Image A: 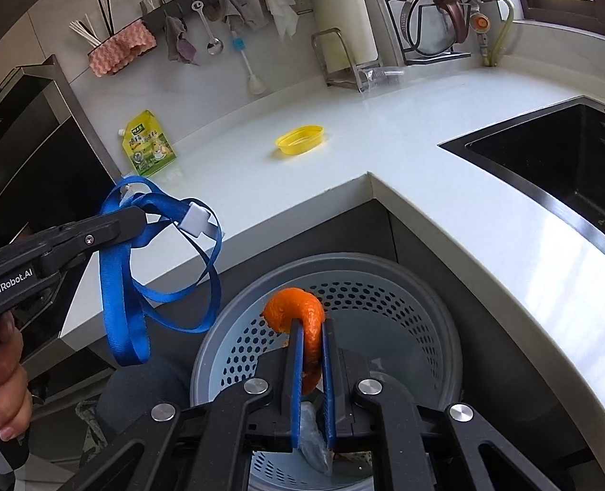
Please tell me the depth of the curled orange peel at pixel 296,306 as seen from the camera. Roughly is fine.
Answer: 12 centimetres
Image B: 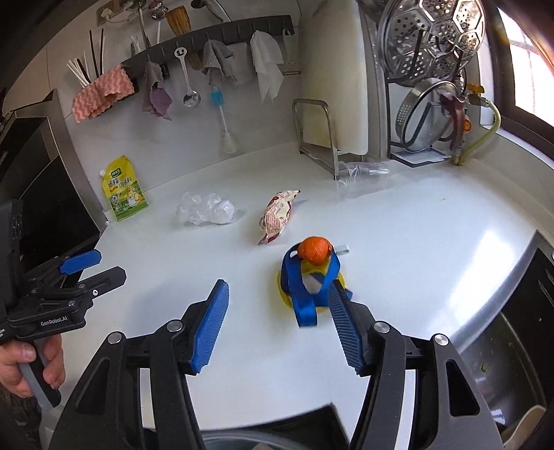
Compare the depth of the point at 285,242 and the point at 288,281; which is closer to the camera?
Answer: The point at 288,281
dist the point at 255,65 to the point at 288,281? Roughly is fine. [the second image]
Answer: 48 centimetres
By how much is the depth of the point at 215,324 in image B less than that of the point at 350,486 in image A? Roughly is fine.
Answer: 6 centimetres
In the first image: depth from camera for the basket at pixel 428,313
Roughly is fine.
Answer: 25 centimetres
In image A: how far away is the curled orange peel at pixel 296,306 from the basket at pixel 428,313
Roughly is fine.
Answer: 18 centimetres
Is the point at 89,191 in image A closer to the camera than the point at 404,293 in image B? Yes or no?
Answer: No
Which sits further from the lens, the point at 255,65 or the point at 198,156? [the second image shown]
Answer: The point at 198,156
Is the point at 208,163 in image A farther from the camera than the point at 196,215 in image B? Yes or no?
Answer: Yes
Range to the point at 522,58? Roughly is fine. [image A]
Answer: 46 centimetres
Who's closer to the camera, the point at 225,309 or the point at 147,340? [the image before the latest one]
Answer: The point at 147,340
